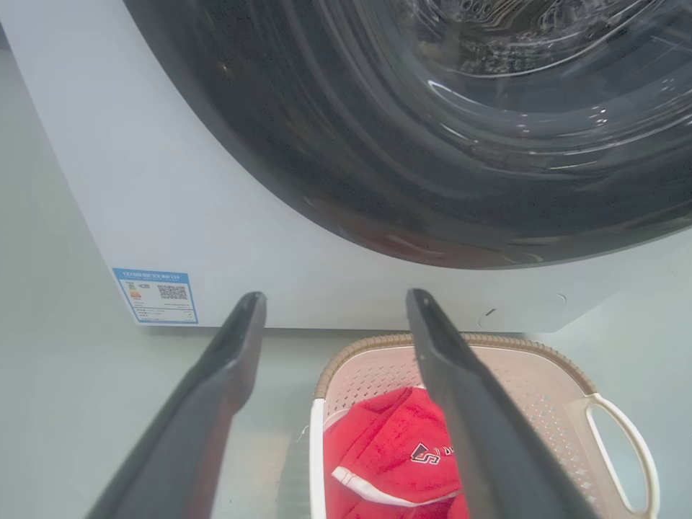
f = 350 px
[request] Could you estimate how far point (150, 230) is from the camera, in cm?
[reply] 29.1 centimetres.
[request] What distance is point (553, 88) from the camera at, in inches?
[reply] 8.7 inches.
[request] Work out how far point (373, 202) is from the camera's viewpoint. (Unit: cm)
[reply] 23.0 centimetres.
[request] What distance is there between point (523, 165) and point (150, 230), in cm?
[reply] 28.9 centimetres.
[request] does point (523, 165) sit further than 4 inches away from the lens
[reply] Yes.
